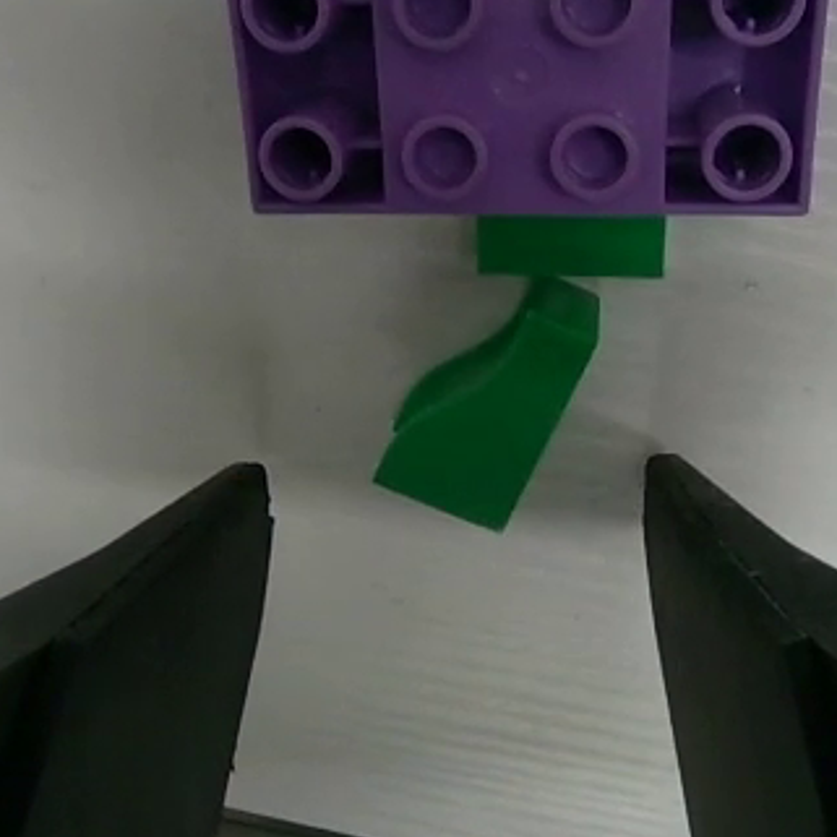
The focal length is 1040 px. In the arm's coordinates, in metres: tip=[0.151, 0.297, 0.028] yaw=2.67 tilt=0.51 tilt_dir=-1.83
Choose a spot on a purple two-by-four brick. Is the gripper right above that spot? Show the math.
Purple two-by-four brick: at (525, 66)
Where the gripper would land: (456, 479)
Error right in the picture ≈ 0.012 m
Error up in the picture ≈ 0.060 m
Picture right, in the arm's axes = (cos(yaw), sin(yaw)) = (cos(2.67), sin(2.67)) = (-0.891, 0.454)
Picture up, in the arm's axes = (-sin(yaw), cos(yaw)) = (-0.454, -0.891)
Move = error right × picture right + error up × picture up = 0.012 × (-0.891, 0.454) + 0.060 × (-0.454, -0.891) = (-0.038, -0.048) m
Goal = tip + move = (0.151, 0.297) + (-0.038, -0.048) = (0.113, 0.249) m
Length of the move = √((-0.038)² + (-0.048)²) = 0.061 m
Lined up (within 0.02 m)? 0.061 ≥ 0.02, so no
